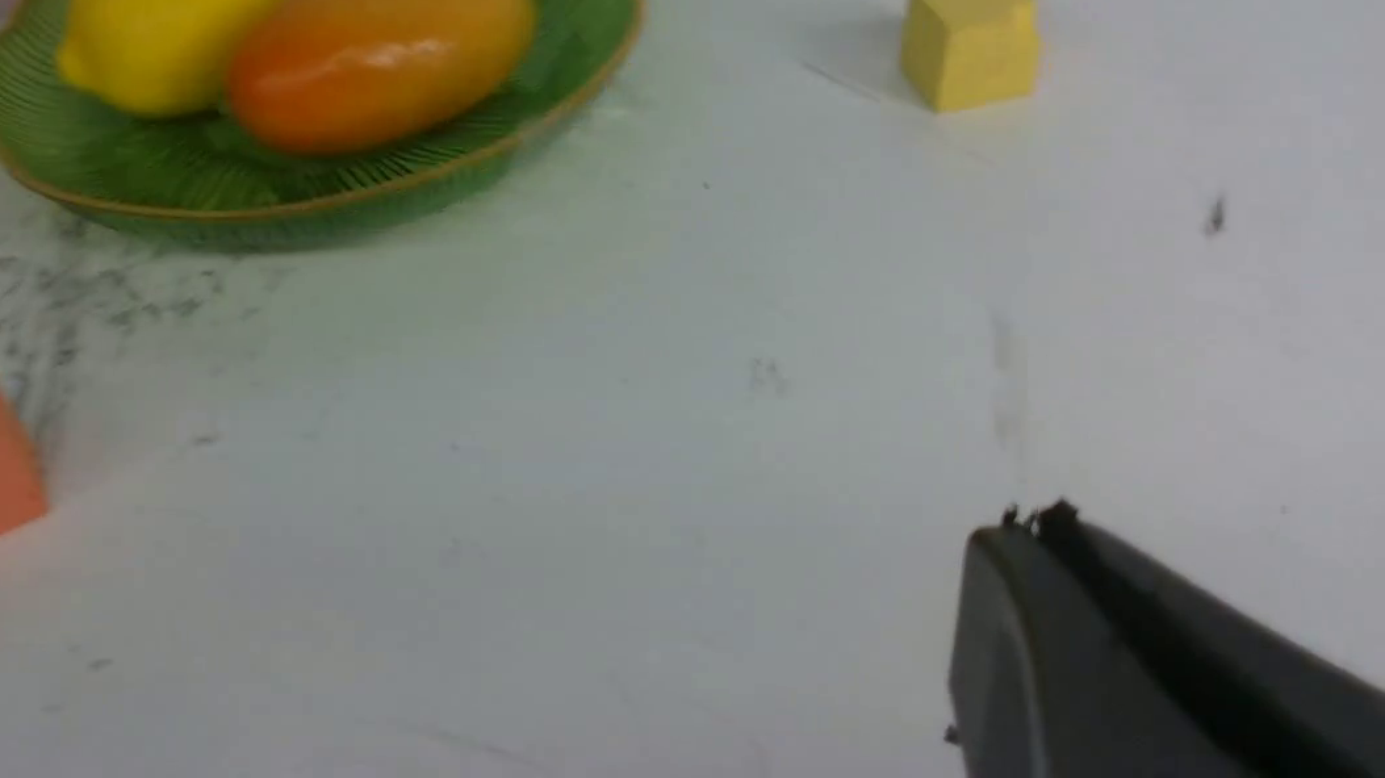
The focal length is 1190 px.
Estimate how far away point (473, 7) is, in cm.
39.5
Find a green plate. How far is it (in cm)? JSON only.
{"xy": [172, 182], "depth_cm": 42.5}
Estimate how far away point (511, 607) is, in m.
0.29
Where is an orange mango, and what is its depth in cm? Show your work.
Position in the image: (394, 40)
Edges: (229, 93), (535, 11)
Apparent size = sqrt((535 - 229)^2 + (93 - 11)^2) = 317 px
Real size: about 10.7 cm
Distance from the camera = focal length * real size / apparent size = 1190 * 10.7 / 317 = 40.2 cm
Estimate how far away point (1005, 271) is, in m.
0.36
